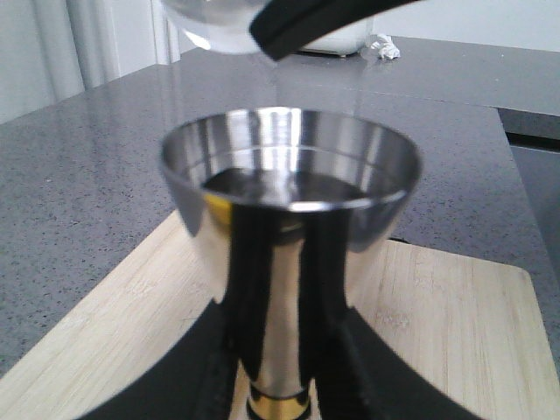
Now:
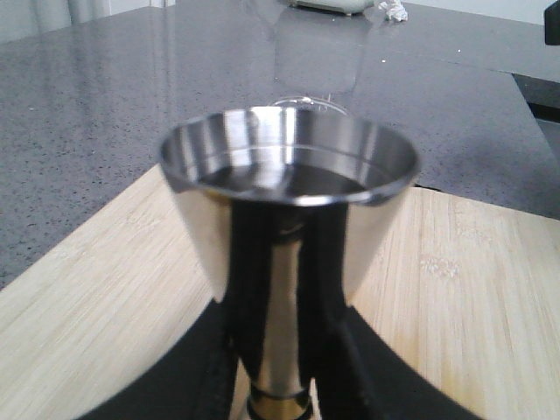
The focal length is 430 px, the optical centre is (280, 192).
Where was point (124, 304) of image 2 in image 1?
[119, 366]
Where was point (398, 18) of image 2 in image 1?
[390, 56]
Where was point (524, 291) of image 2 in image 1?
[467, 338]
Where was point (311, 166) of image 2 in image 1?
moved
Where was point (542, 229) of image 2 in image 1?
[494, 276]
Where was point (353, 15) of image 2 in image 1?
[347, 56]
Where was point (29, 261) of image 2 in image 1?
[44, 328]
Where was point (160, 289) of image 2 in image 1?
[149, 351]
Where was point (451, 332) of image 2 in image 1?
hidden
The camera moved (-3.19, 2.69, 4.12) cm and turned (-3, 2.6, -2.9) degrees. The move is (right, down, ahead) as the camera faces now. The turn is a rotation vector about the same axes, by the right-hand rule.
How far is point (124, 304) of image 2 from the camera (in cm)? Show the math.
Match in image 1: (119, 366)
Lens distortion: small
With the camera's turn undone = (119, 366) rotated by (3, -2.6, 2.9) degrees = (92, 334)
Shift in x = 92 - 124 = -32 px
Pixels from centre = 92 - 280 = -188 px
Depth = (focal length * move right - pixels from centre * move ahead) / shift = (430 * (-3.19) - (-188) * 4.12) / (-32) = (-1371.7 - (-774.56)) / (-32) = -597.14 / (-32) = 18.7 cm
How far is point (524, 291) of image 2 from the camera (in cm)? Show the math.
Match in image 1: (467, 338)
Lens distortion: small
With the camera's turn undone = (467, 338) rotated by (3, -2.6, 2.9) degrees = (435, 319)
Shift in x = 435 - 524 = -89 px
Pixels from centre = 435 - 280 = 155 px
Depth = (focal length * move right - pixels from centre * move ahead) / shift = (430 * (-3.19) - 155 * 4.12) / (-89) = (-1371.7 - 638.6) / (-89) = -2010.3 / (-89) = 22.6 cm
